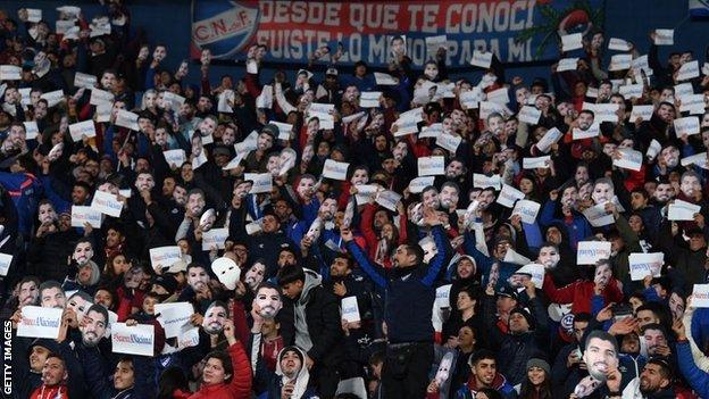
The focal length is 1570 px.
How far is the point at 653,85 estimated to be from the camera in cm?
1948

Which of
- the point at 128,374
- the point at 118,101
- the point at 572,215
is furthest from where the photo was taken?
the point at 118,101

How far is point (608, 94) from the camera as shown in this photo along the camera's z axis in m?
18.5

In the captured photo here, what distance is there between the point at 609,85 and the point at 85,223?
644cm

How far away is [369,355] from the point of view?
43.5ft

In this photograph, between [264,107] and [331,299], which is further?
[264,107]

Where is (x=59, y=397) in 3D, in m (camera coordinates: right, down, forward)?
(-2.17, 1.46, 11.58)

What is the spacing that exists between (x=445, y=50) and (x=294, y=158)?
16.9 feet

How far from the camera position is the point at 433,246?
514 inches

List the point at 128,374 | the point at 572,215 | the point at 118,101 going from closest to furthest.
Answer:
the point at 128,374
the point at 572,215
the point at 118,101

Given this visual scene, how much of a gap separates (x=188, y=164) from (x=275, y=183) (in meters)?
1.53

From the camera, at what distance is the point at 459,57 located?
22.5m

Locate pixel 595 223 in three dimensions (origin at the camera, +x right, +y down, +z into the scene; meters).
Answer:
(2.36, 0.23, 15.39)

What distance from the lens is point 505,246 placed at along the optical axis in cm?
1441

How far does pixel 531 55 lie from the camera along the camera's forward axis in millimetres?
22047

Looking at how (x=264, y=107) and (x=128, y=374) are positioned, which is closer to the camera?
(x=128, y=374)

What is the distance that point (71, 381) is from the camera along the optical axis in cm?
1173

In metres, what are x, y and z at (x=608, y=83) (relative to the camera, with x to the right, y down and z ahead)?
(3.01, -1.38, 18.67)

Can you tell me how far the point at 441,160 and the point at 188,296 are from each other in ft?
14.5

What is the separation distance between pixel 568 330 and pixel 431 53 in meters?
9.53

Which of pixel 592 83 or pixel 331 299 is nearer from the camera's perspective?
pixel 331 299

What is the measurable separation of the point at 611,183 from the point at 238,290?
14.5ft

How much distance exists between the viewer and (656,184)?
16047 mm
